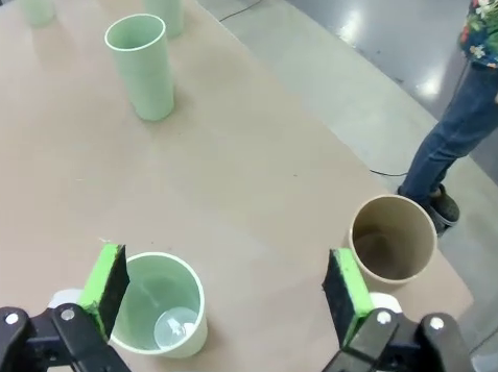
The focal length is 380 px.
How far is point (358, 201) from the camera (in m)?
0.492
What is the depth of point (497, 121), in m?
0.790
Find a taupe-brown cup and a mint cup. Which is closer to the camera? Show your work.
Taupe-brown cup: pixel (393, 241), depth ~ 35.7 cm
Mint cup: pixel (149, 56), depth ~ 50.4 cm
Comparison: 35.7 < 50.4
Closer: taupe-brown cup
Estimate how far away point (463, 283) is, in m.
0.394
